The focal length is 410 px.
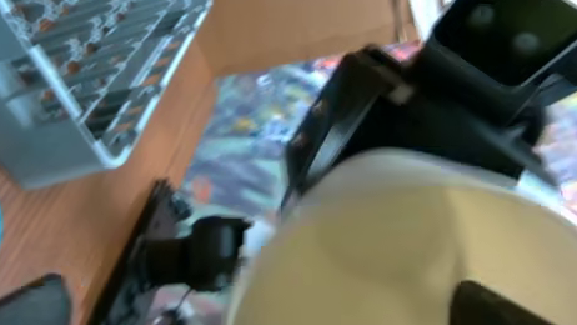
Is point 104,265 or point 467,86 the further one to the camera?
point 104,265

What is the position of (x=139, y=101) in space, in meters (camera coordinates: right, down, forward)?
(-0.180, -0.073, 0.476)

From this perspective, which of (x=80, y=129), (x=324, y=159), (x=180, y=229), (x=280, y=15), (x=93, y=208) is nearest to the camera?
(x=324, y=159)

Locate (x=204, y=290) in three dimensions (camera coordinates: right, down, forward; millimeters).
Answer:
(-98, 147, 464)

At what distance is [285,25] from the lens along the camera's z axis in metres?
0.854

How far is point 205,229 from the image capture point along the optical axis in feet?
1.581

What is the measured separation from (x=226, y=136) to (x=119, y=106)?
2.108 ft

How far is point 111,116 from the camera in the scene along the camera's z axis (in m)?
0.456

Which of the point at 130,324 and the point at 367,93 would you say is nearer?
the point at 367,93

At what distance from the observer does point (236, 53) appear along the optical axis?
89.6cm

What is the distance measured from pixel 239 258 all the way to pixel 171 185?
9.10 inches

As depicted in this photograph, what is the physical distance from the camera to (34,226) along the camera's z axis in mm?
392

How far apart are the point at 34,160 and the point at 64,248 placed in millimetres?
115

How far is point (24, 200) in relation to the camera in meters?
0.385

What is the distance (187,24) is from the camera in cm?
65.1

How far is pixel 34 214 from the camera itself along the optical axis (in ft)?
1.293

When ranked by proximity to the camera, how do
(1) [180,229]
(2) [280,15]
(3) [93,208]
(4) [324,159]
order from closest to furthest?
(4) [324,159] < (3) [93,208] < (1) [180,229] < (2) [280,15]

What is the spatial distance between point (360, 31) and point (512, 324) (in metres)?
0.843

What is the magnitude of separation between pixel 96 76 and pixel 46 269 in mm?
231

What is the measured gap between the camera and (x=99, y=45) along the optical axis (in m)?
0.529

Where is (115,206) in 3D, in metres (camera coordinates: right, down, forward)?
(-0.230, 0.059, 0.525)

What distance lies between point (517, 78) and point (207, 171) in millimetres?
1057

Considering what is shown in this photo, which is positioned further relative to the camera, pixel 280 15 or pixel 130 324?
pixel 280 15
